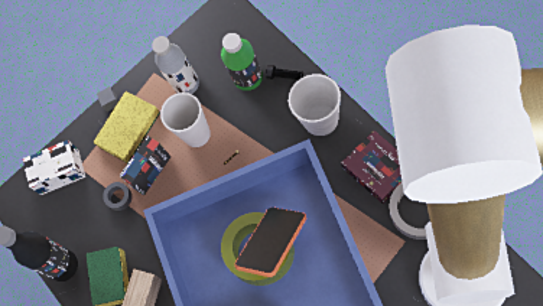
The bottle at (x=241, y=62) is at a depth of 1.38 m.
The camera is separated from the box at (x=374, y=166) by 1.35 m.
Checking the surface at (x=181, y=283) against the surface at (x=475, y=270), the one with less depth is the surface at (x=475, y=270).
